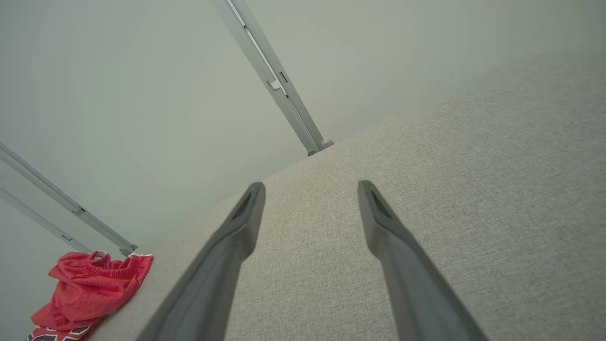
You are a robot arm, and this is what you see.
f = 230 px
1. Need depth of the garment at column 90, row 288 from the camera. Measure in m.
0.396 m
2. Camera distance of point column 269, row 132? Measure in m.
0.789 m
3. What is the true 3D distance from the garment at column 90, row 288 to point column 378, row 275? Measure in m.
0.495 m
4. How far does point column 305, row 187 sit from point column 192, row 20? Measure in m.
0.582 m
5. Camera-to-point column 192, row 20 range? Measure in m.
0.621 m
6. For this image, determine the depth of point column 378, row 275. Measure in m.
0.211 m
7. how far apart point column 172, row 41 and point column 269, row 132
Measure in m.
0.378 m
